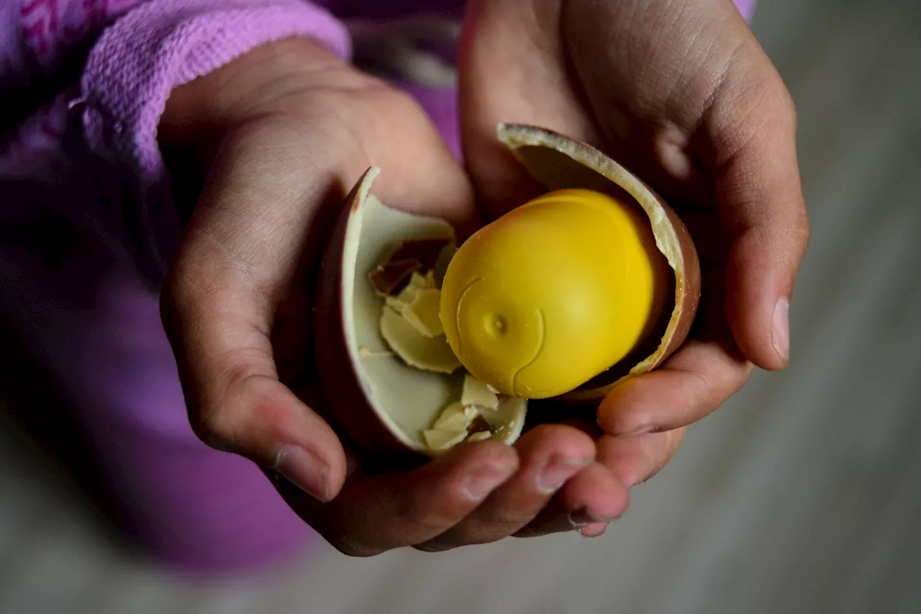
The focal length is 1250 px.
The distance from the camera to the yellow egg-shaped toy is 21.2 centimeters.
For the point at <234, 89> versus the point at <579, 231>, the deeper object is the point at <234, 89>.
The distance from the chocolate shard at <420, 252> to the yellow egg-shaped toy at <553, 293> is 4.5 centimeters.
